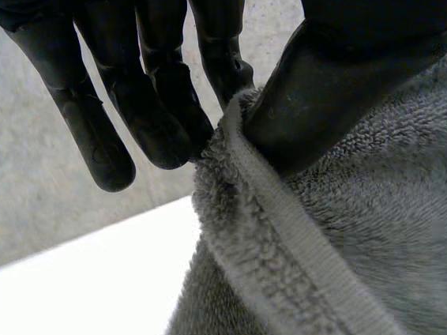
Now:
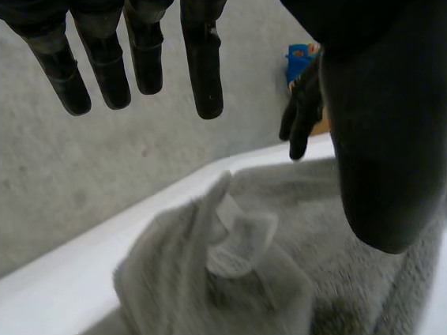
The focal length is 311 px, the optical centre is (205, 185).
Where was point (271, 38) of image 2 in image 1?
out of view
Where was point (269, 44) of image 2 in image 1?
out of view
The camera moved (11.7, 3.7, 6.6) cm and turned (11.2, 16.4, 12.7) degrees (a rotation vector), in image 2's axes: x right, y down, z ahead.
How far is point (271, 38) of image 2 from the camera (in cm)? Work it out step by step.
In image 1: out of view, so can't triangulate
Estimated depth ≈ 121.4 cm
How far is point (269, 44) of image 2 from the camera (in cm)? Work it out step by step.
In image 1: out of view, so can't triangulate
Estimated depth ≈ 120.2 cm
